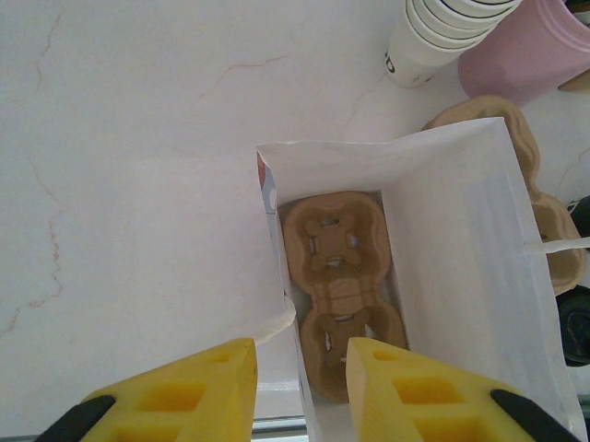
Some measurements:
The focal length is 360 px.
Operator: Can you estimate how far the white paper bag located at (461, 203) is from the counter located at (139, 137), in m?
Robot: 0.357 m or so.
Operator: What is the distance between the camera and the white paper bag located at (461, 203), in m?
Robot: The camera is 0.219 m from the white paper bag located at (461, 203).
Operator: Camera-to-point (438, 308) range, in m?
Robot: Maybe 0.284 m.
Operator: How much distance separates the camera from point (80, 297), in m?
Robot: Looks like 0.404 m.
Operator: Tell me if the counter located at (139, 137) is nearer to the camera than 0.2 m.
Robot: No
